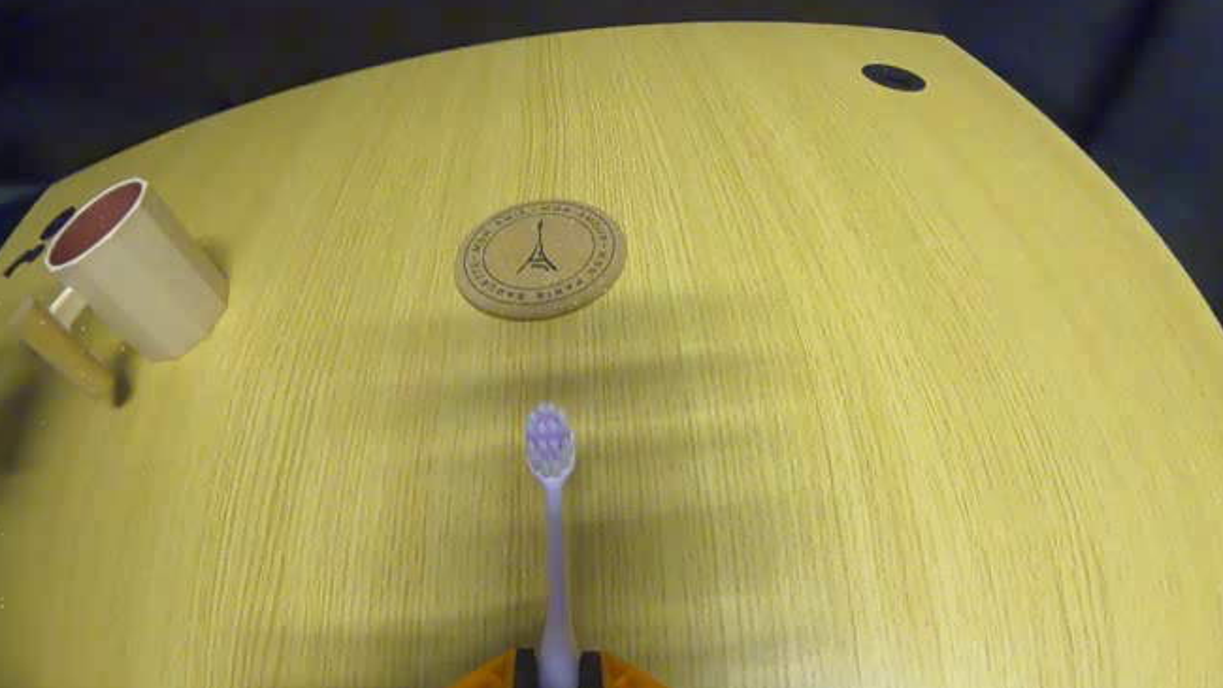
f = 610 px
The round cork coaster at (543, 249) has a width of 9 centimeters.
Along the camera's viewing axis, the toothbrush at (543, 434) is 21 centimeters out.
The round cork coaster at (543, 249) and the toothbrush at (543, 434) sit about 14 centimeters from each other.
